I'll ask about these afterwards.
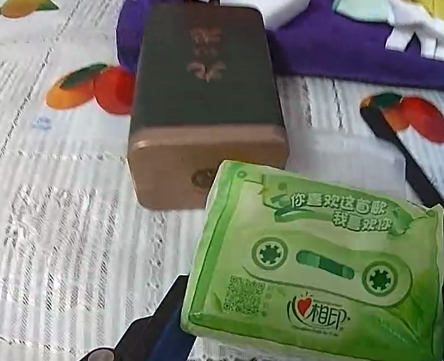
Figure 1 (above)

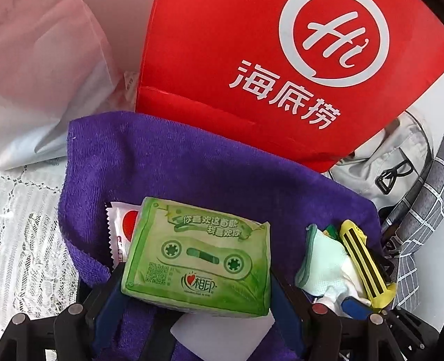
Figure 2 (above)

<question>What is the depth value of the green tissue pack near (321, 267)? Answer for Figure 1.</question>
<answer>9.7 centimeters</answer>
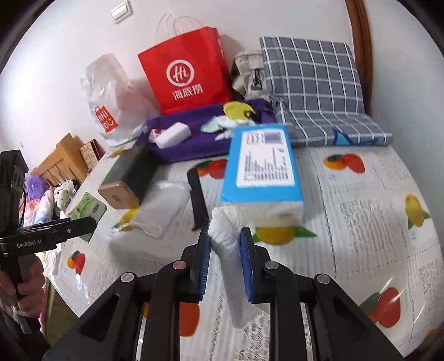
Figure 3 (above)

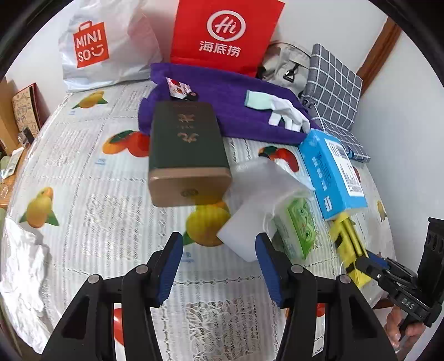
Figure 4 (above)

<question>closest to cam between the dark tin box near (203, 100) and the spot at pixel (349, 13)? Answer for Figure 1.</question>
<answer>the dark tin box near (203, 100)</answer>
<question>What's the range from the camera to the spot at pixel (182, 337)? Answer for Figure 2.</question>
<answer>9.9 centimeters</answer>
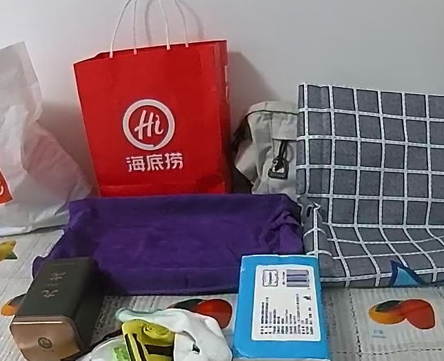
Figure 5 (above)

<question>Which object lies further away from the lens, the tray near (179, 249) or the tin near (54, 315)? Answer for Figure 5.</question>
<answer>the tray</answer>
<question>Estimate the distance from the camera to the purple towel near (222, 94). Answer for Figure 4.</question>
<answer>32.9 centimeters</answer>
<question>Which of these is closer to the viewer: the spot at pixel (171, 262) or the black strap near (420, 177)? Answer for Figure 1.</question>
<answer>the spot at pixel (171, 262)</answer>
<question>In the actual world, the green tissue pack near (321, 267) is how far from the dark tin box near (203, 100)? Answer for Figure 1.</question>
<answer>11.7 centimeters</answer>
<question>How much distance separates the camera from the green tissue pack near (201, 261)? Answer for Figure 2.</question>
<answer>9.4 centimeters</answer>
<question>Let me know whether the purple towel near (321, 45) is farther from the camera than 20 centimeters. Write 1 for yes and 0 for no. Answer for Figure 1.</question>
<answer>1</answer>
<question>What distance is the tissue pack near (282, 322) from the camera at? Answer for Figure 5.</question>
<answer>38.3 centimeters</answer>
